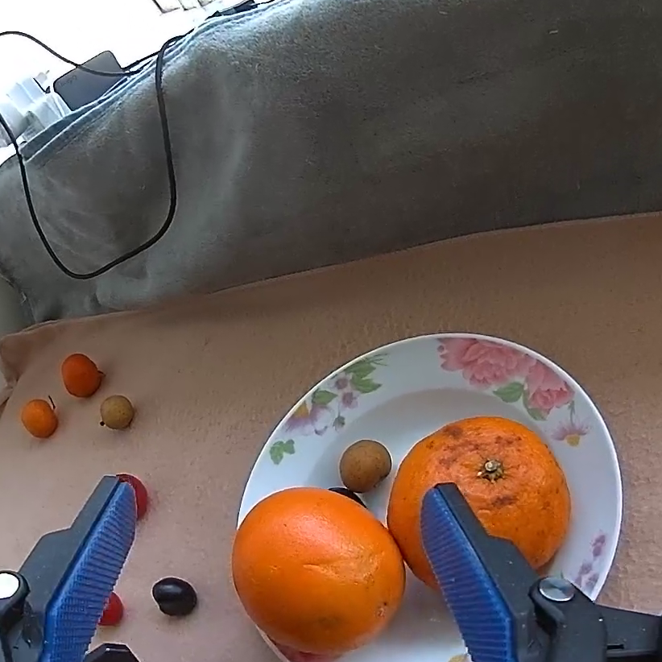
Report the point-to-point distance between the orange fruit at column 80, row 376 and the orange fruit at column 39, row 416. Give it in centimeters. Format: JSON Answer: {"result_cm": 6.1}
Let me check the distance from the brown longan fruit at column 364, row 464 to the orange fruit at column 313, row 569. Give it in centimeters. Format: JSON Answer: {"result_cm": 8.4}
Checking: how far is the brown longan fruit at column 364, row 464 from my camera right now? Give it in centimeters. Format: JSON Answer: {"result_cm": 23.6}
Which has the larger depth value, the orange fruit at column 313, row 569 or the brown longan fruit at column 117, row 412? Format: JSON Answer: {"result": "brown longan fruit"}
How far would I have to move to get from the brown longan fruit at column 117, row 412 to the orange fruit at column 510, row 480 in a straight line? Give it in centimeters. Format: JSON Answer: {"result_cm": 30.2}
